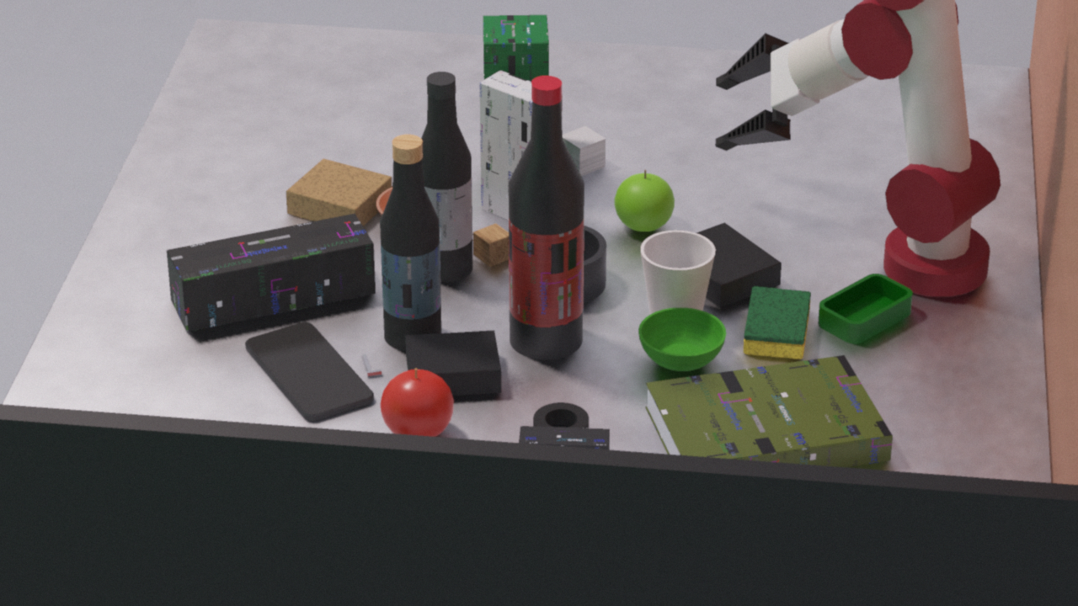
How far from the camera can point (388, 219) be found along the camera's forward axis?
2.685m

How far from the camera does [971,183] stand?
2795 millimetres

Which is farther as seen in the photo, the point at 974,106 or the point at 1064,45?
the point at 974,106

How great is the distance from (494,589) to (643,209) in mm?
869

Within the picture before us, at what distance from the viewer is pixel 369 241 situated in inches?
110.85

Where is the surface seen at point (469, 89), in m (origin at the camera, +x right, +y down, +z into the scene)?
(-0.084, -0.257, 3.225)

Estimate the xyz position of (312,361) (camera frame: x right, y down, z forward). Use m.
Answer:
(-0.230, 0.059, 2.727)

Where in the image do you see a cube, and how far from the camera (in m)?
[491, 245], 2.877 m

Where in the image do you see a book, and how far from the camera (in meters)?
(772, 415), 2.612 meters

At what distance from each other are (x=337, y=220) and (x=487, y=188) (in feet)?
0.661

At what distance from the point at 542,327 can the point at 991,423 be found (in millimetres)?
459

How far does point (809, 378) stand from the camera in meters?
2.665

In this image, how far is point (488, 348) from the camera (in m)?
2.709

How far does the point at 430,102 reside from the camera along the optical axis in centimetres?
276.9

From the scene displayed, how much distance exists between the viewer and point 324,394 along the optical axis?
8.786ft

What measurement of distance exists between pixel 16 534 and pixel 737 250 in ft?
3.218

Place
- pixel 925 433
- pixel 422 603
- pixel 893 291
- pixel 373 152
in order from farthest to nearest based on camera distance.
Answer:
pixel 373 152 > pixel 893 291 > pixel 925 433 > pixel 422 603

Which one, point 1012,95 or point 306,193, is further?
point 1012,95

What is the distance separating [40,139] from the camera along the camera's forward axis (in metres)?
4.558
